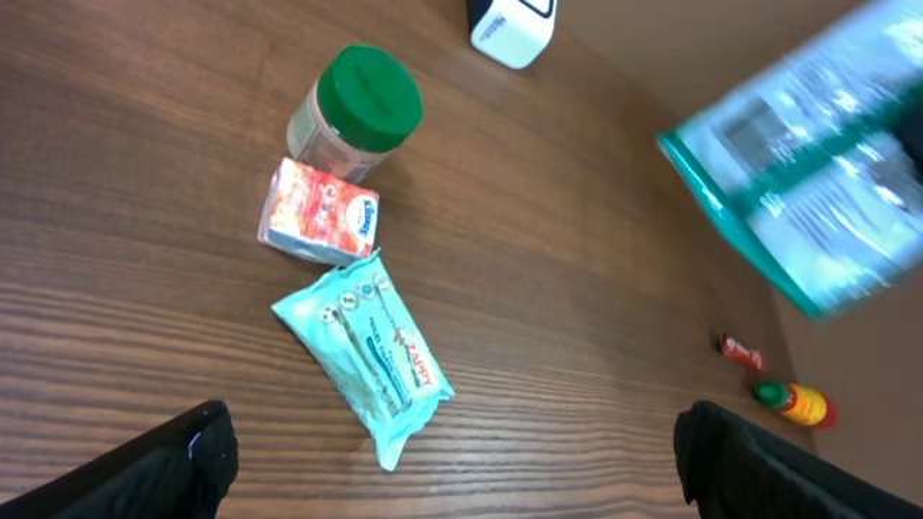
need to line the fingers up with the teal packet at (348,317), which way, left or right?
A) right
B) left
B
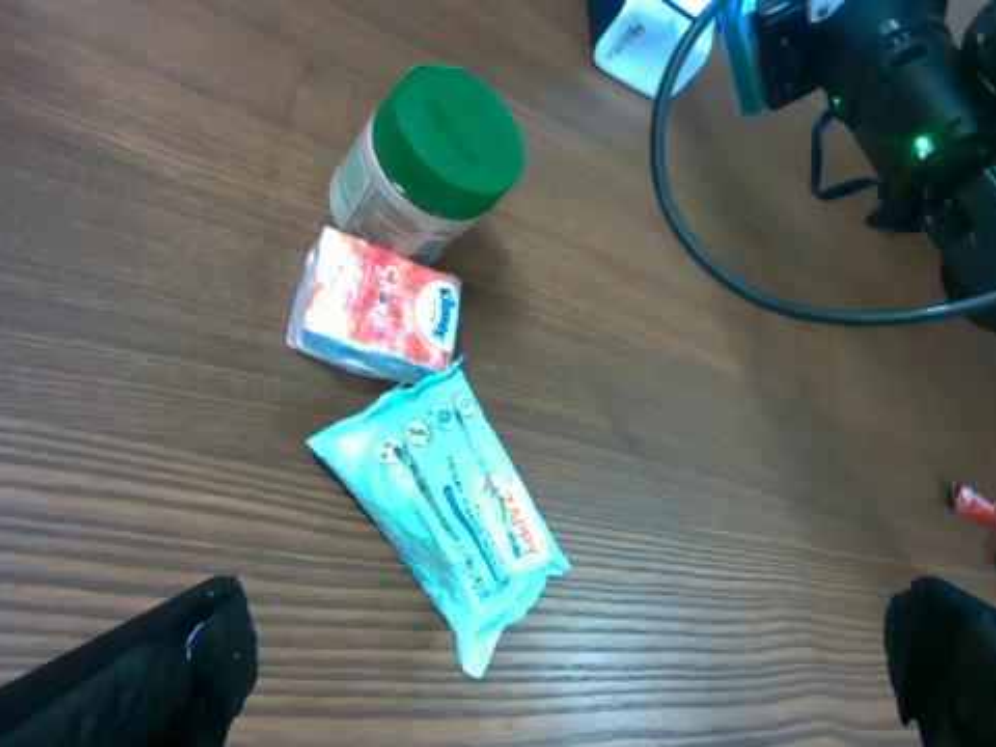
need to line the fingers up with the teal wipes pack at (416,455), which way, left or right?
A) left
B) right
A
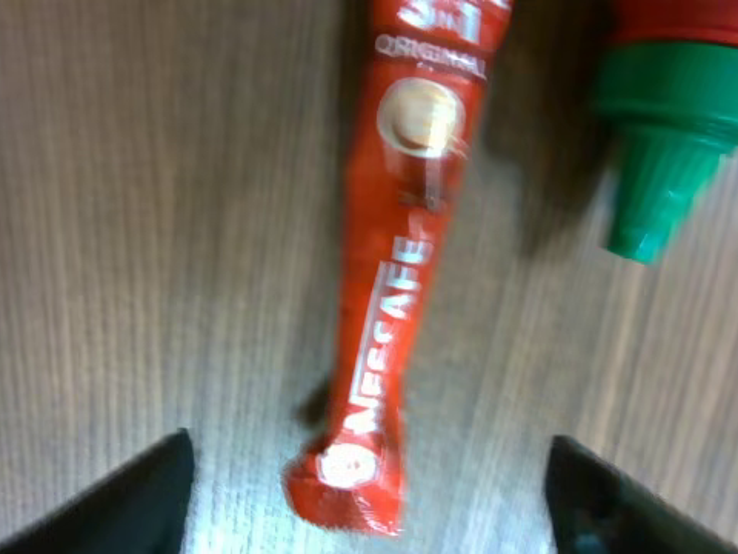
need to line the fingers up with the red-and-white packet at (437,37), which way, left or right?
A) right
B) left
A
